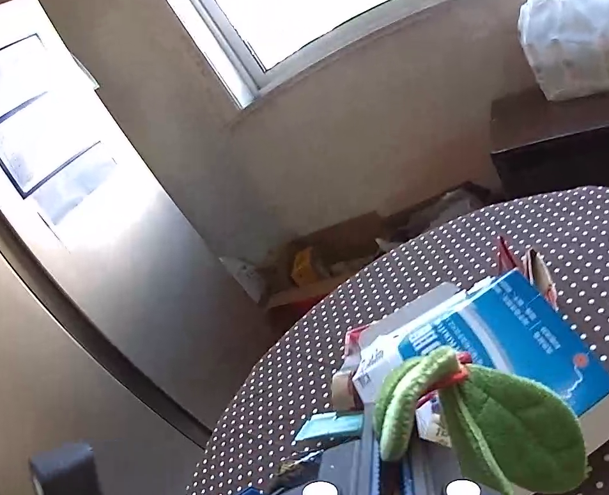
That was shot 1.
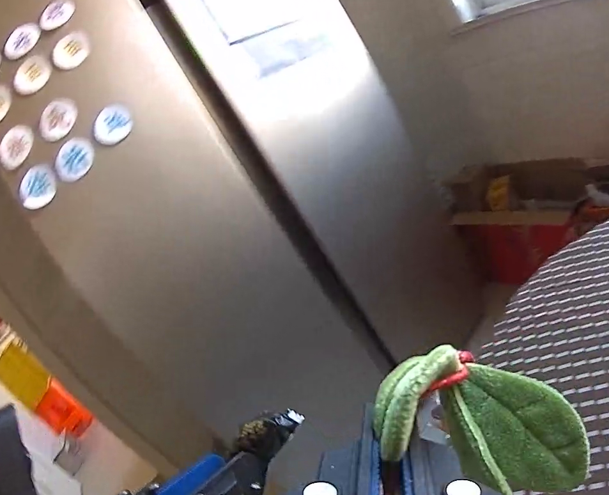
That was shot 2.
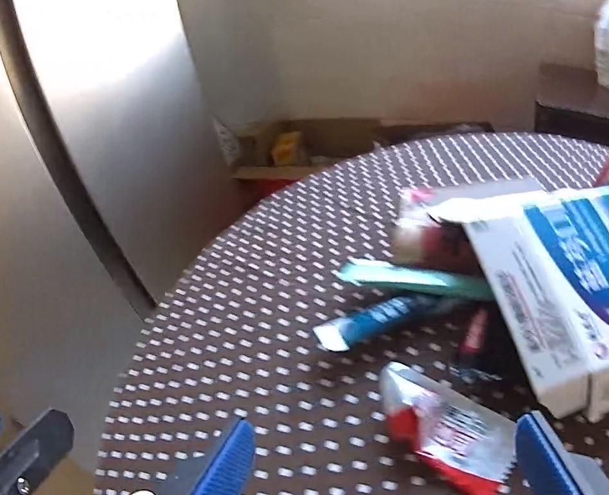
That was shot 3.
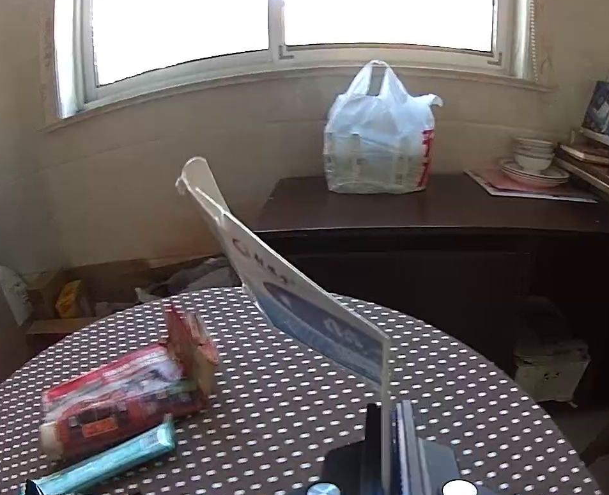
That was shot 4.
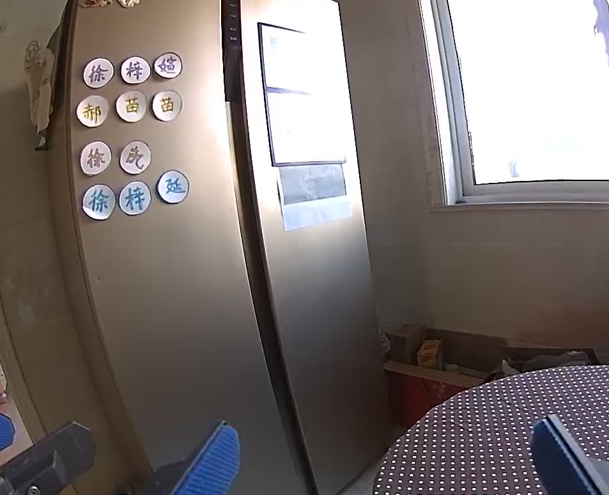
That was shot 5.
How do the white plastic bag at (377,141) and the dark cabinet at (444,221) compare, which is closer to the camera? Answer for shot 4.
the dark cabinet
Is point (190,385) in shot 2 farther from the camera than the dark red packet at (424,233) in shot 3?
yes
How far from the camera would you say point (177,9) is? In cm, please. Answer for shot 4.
approx. 104.8 centimeters
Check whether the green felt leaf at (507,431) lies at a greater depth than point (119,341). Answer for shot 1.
no
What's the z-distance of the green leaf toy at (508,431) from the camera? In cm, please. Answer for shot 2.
approx. 10.4 centimeters
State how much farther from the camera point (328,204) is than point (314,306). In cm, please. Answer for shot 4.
approx. 74.6 centimeters
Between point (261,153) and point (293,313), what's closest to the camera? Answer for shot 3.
point (293,313)
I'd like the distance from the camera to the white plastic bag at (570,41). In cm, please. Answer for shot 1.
approx. 58.9 centimeters
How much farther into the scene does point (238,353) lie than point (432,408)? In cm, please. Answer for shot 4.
approx. 8.1 centimeters
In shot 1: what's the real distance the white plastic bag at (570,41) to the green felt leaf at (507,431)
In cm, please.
approx. 83.4 centimeters
